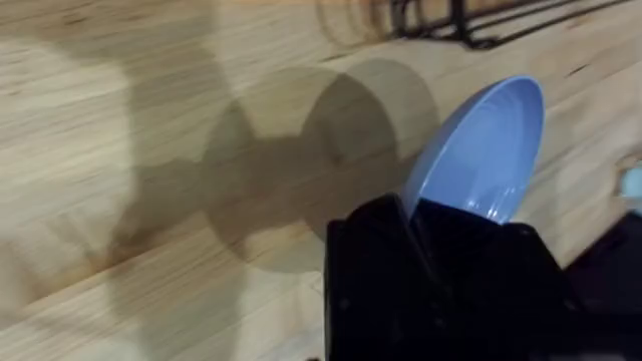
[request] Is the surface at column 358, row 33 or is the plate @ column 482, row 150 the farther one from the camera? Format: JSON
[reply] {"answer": "surface at column 358, row 33"}
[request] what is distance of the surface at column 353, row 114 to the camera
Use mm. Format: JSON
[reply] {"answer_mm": 324}
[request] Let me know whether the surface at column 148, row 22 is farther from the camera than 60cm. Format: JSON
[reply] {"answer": false}
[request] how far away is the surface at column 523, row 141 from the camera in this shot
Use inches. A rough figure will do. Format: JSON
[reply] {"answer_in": 9}
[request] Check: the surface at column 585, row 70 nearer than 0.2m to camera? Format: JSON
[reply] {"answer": false}
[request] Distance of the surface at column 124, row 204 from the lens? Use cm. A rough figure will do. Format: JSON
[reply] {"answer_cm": 24}
